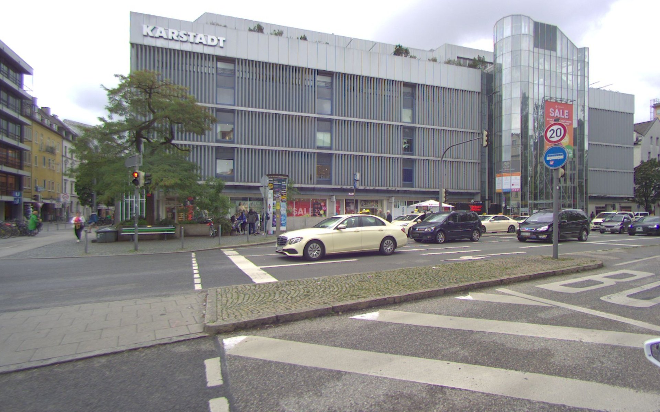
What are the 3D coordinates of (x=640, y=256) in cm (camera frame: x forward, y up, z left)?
(1042, -142, -948)

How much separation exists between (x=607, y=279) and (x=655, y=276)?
1352 millimetres

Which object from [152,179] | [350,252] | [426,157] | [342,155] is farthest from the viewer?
[426,157]

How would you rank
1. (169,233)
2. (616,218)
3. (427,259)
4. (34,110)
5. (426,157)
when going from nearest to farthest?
(427,259), (169,233), (616,218), (426,157), (34,110)

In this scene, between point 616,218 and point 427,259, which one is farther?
point 616,218

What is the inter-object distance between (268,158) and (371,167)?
12882 mm

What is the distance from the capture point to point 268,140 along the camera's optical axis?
1489 inches

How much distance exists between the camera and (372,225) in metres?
11.9

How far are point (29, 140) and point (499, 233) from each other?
2590 inches

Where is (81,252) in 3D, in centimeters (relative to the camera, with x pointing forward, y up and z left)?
(1286, -160, 953)

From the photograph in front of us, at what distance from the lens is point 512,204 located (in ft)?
139

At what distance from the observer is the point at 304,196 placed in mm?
40953

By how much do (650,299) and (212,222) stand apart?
2041 centimetres

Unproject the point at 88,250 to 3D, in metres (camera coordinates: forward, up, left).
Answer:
(13.23, -1.59, 9.56)

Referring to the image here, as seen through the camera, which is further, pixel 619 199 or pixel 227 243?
pixel 619 199

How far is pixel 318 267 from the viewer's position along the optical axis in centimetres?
905

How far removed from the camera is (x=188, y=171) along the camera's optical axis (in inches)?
715

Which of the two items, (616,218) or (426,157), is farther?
(426,157)

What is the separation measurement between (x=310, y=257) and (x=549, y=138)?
787 centimetres

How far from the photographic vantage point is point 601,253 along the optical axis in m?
11.0

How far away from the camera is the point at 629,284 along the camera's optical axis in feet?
21.9

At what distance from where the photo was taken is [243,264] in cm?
951

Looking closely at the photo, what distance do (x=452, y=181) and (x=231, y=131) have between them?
29.2 metres
